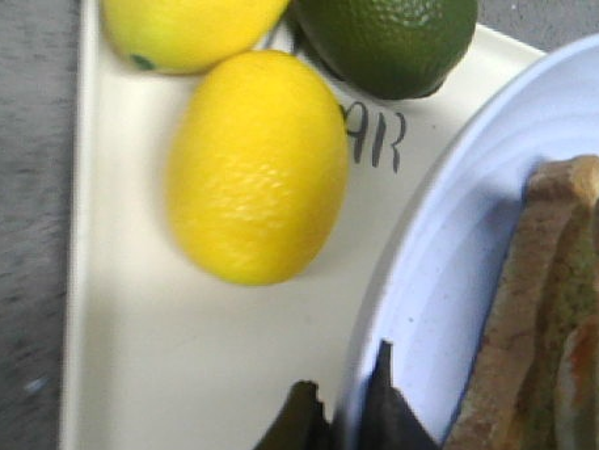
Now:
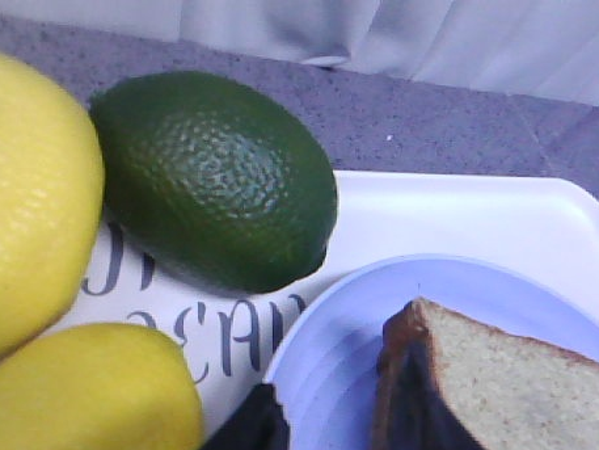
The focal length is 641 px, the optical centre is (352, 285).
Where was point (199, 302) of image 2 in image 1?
hidden
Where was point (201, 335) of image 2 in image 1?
hidden
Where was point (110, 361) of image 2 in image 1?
[288, 96]
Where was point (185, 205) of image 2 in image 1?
out of view
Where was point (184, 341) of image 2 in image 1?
hidden
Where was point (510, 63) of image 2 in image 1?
out of view
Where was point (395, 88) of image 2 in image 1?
out of view
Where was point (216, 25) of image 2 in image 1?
out of view
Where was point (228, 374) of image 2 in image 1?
hidden
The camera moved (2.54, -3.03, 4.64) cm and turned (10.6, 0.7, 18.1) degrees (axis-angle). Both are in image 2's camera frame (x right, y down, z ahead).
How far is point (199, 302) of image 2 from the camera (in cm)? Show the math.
Match in image 1: hidden, so can't triangulate
Estimated depth ≈ 24.0 cm
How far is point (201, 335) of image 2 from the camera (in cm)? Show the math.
Match in image 1: hidden, so can't triangulate
Estimated depth ≈ 23.4 cm
